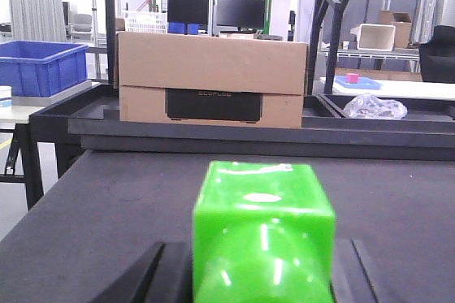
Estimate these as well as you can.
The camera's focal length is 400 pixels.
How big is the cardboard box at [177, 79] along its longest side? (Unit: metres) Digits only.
0.45
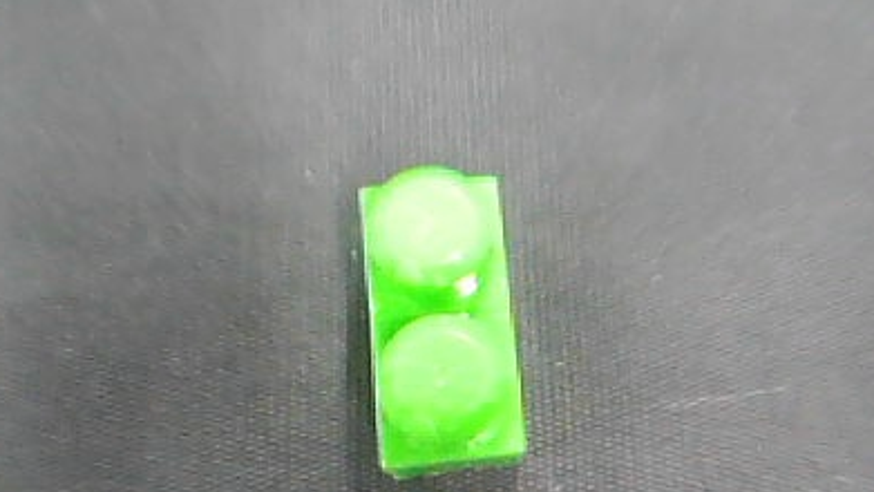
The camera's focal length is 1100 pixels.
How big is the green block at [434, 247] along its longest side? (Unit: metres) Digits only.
0.06
